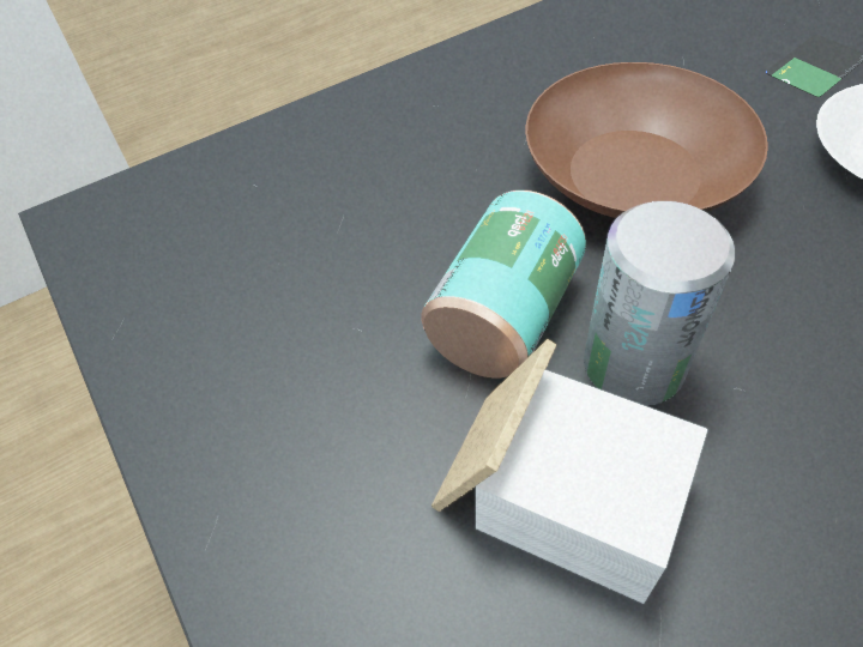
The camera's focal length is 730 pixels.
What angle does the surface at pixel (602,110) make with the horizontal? roughly 40°
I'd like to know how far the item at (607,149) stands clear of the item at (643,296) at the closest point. roughly 2.5 in
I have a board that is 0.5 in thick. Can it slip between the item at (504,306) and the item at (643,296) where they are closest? yes
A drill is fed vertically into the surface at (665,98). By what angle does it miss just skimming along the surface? roughly 45°
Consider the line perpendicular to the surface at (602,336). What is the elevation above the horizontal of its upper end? roughly 0°
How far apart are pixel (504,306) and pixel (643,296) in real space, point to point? roughly 3.3 in
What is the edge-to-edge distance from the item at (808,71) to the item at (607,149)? roughly 4.3 in
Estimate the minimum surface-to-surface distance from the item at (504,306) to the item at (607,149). roughly 1.3 in
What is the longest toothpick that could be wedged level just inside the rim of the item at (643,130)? roughly 7.0 in
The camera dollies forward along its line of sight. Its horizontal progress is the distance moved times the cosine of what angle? roughly 53°
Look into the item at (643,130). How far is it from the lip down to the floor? roughly 1.6 in
